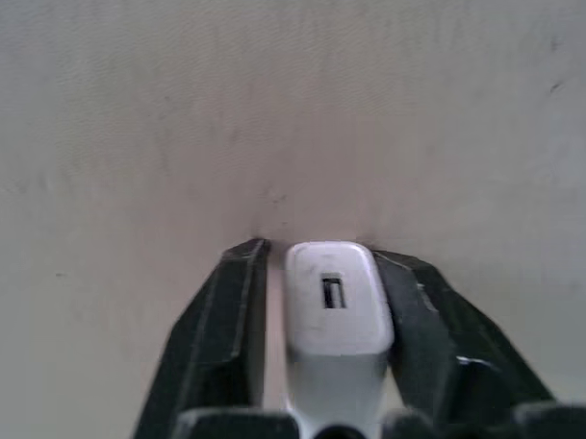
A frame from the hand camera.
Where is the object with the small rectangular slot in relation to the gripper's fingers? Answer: Between them
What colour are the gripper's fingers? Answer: Black
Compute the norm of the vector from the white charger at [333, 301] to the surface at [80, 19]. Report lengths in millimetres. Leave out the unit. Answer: 81
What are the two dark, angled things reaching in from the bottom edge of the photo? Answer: Gripper fingers
